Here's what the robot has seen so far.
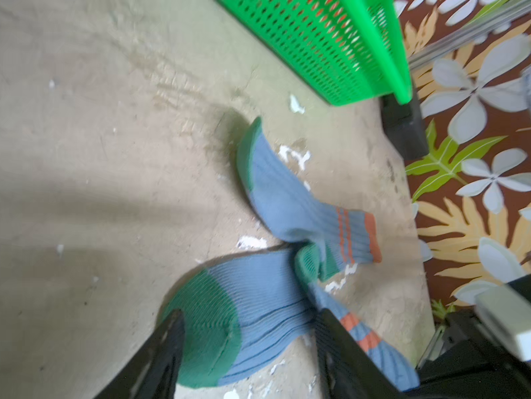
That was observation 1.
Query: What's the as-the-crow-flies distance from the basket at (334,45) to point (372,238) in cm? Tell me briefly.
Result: It comes to 25.8 centimeters.
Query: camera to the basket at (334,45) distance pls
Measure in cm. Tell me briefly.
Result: 23.0 centimeters or so.
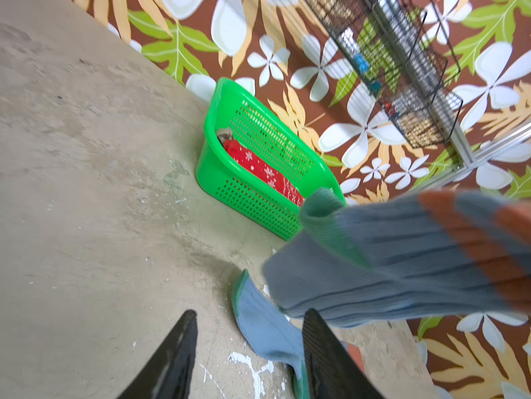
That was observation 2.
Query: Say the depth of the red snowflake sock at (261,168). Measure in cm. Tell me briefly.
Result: Roughly 42.9 centimeters.
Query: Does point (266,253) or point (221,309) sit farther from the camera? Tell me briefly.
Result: Point (266,253), I'd say.
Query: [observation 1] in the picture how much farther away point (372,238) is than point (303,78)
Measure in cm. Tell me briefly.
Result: Depth difference is 5.3 centimeters.
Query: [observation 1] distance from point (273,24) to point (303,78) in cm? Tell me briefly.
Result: Roughly 10.0 centimeters in a straight line.
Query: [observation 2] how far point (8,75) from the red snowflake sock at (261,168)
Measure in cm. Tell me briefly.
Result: Best guess: 35.2 centimeters.
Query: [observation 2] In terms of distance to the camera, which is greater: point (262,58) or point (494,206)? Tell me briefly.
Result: Point (262,58) is further.
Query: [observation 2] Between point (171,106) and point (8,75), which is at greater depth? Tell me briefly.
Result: Point (171,106) lies farther out.
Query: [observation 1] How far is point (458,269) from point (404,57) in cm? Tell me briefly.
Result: Just about 56.4 centimeters.
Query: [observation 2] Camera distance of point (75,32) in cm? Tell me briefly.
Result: 34.6 centimeters, roughly.
